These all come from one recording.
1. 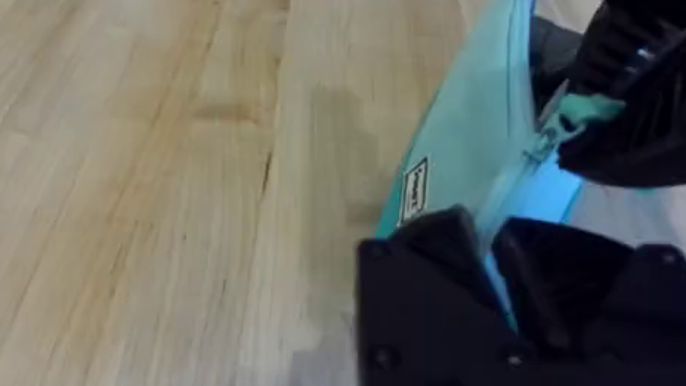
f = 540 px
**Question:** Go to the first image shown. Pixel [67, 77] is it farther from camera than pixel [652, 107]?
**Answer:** yep

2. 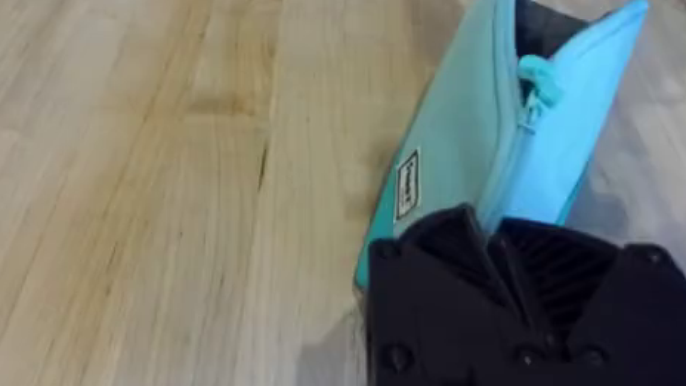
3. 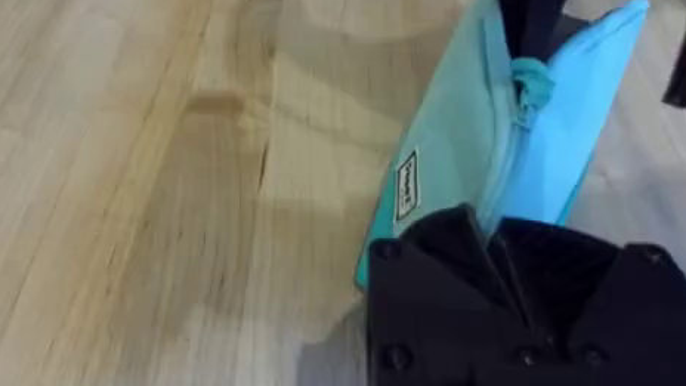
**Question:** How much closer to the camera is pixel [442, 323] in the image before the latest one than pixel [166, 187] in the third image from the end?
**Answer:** 0.165 m

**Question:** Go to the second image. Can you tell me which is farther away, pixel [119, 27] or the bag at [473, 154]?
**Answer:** pixel [119, 27]

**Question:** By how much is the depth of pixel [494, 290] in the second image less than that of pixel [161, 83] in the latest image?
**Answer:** 0.187 m

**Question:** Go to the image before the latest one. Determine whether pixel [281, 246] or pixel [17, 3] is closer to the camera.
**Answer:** pixel [281, 246]

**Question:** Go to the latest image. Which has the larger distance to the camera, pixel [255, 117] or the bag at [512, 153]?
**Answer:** pixel [255, 117]

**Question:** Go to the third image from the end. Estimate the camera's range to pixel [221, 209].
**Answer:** 0.278 m

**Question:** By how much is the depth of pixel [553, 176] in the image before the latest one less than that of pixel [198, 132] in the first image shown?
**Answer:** 0.077 m

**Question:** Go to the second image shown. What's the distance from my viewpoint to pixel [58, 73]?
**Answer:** 0.307 m

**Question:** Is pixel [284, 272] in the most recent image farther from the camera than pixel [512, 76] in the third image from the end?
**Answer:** yep

